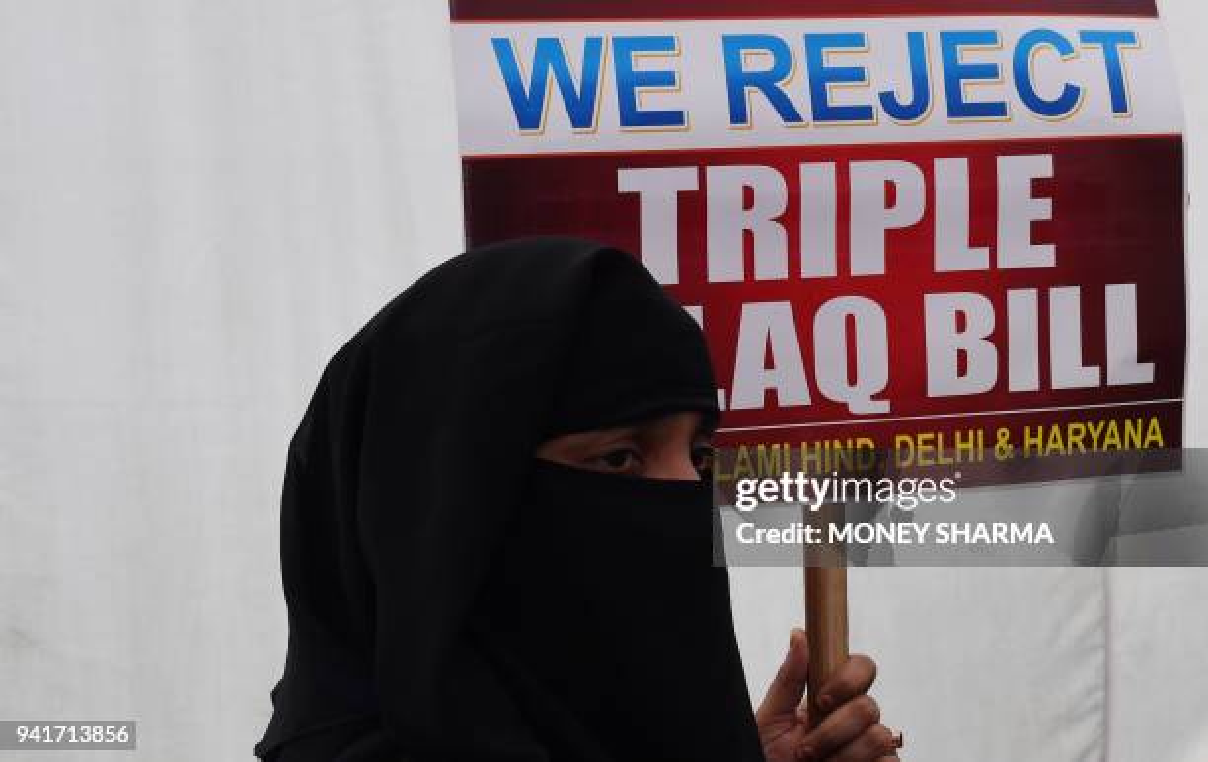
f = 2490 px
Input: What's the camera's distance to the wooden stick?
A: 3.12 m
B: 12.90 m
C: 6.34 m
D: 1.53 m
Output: D
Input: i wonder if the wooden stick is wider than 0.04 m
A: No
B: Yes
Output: A
